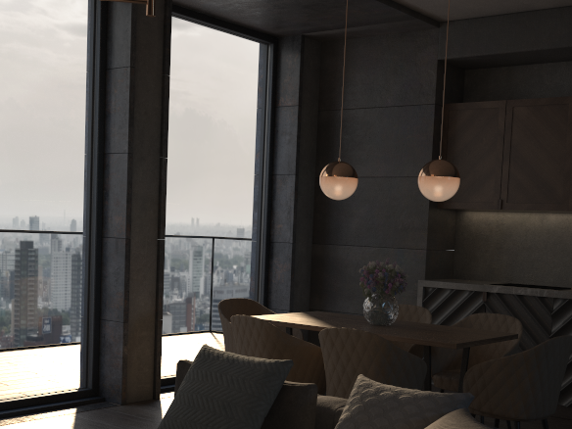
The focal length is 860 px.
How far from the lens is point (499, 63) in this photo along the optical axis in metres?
7.25

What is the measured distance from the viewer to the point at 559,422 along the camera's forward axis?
617 centimetres

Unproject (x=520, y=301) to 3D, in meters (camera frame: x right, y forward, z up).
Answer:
(1.79, 6.54, -0.66)

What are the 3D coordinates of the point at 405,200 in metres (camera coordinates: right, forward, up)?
(1.01, 7.35, 0.12)

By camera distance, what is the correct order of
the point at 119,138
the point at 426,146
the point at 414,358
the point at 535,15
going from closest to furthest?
the point at 414,358
the point at 119,138
the point at 535,15
the point at 426,146

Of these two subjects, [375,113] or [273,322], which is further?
[375,113]

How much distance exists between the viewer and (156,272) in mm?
6449

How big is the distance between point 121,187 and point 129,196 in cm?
8

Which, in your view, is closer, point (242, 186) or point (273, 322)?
point (273, 322)

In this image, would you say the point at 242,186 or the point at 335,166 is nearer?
the point at 335,166

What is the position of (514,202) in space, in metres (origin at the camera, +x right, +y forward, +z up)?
(1.82, 6.89, 0.09)

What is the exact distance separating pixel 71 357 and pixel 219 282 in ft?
5.31

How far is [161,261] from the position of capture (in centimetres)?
644

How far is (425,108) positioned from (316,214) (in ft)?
4.60

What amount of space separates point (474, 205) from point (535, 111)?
34.2 inches

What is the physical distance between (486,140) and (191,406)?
4.29m

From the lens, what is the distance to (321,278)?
786 cm

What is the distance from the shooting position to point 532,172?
22.3ft

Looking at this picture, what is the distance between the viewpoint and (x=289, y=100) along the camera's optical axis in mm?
7753

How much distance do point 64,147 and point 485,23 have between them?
339cm

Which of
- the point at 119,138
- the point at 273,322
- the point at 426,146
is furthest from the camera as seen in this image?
the point at 426,146

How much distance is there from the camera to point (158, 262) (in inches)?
254

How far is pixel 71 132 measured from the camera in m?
6.18
